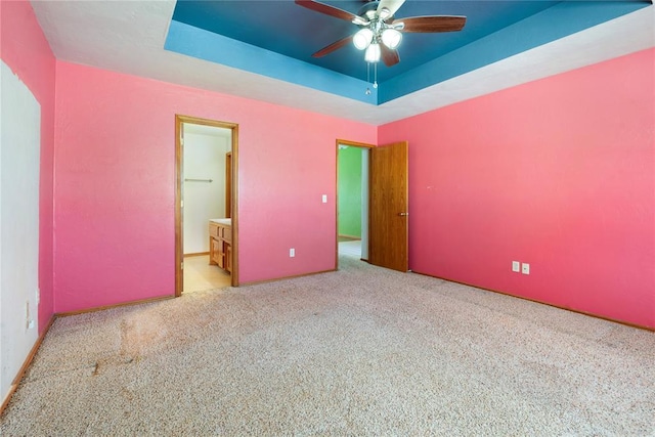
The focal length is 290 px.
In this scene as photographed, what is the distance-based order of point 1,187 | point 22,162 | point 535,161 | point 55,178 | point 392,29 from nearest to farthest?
point 1,187 → point 22,162 → point 392,29 → point 55,178 → point 535,161

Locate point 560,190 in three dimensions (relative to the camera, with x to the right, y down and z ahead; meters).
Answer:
(2.32, -0.28, 2.91)

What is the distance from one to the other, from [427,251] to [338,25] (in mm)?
3029

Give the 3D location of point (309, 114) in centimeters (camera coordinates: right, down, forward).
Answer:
(-25, -148, 415)

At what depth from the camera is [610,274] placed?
2629mm

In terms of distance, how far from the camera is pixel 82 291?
9.00 feet

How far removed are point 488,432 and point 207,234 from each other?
18.7ft

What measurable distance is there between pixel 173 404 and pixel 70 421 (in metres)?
0.44

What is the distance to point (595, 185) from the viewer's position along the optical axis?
270 cm

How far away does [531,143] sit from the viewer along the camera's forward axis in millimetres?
3104

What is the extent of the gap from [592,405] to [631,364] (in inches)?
28.8

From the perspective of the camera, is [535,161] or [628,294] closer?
[628,294]

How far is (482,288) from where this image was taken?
3.56 m

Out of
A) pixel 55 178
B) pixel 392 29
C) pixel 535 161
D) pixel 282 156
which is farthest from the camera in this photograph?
pixel 282 156

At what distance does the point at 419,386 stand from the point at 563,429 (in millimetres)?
645

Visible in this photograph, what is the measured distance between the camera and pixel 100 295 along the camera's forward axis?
2.83m

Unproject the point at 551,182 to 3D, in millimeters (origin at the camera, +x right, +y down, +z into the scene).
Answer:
(2279, -365, 2979)

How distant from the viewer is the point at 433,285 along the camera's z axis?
371 centimetres

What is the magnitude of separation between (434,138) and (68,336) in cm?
440

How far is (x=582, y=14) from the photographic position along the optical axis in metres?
2.19

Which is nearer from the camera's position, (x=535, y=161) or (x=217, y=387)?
(x=217, y=387)

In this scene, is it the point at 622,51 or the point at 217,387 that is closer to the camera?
the point at 217,387

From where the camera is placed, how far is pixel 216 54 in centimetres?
271
